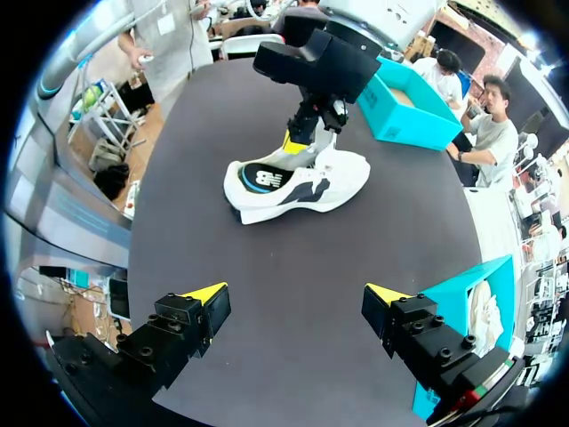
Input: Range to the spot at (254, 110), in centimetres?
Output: About 46.5 cm from the camera.
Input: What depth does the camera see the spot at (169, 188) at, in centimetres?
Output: The depth is 36.2 cm.
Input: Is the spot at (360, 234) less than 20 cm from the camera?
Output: no
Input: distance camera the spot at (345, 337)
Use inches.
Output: It's 11.4 in away.
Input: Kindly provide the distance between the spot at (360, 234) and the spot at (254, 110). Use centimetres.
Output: Just about 43.5 cm.
